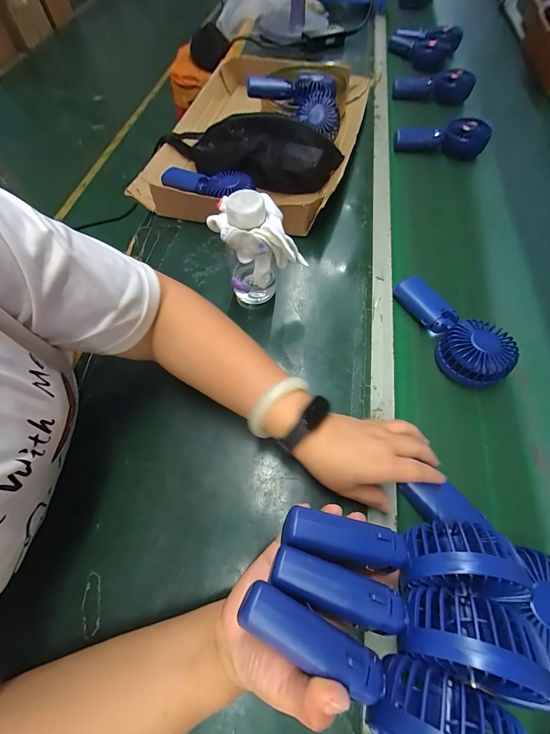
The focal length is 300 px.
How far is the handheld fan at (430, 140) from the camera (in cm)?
64.9
